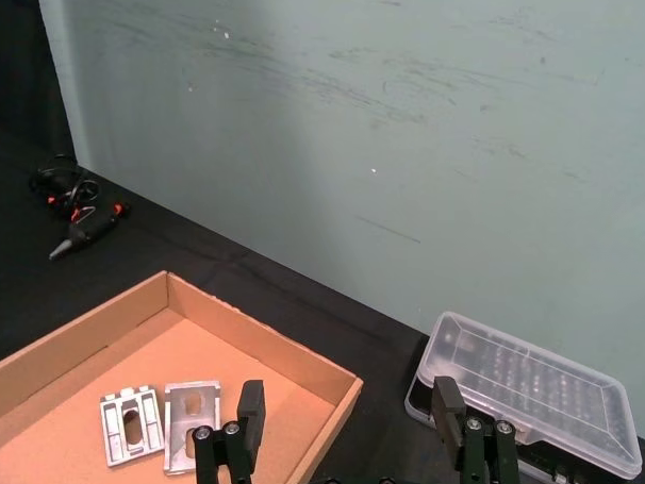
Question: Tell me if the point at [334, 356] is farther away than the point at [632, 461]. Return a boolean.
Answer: True

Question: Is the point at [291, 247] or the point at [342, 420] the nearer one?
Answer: point at [342, 420]

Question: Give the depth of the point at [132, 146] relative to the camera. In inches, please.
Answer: 37.9

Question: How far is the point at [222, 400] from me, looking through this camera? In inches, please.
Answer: 12.5

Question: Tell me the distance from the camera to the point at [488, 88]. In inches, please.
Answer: 21.7

